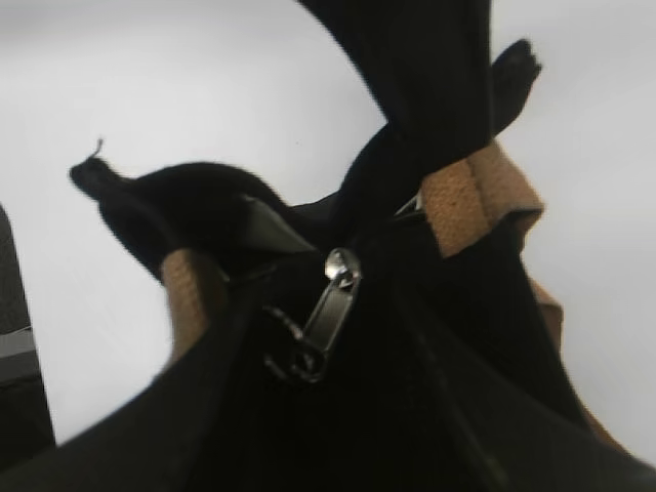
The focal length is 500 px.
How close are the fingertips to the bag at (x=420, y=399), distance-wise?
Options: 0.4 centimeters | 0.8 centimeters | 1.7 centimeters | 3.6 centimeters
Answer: 3.6 centimeters
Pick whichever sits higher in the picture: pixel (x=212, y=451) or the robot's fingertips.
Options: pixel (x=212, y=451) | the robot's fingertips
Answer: the robot's fingertips
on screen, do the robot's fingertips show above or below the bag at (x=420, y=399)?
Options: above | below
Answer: above
